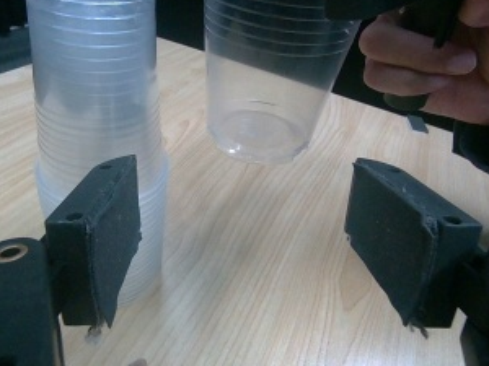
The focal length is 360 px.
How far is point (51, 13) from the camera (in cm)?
13.4
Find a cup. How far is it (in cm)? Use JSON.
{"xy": [276, 46], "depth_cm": 12.4}
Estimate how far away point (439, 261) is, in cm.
7.1
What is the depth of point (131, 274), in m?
0.213
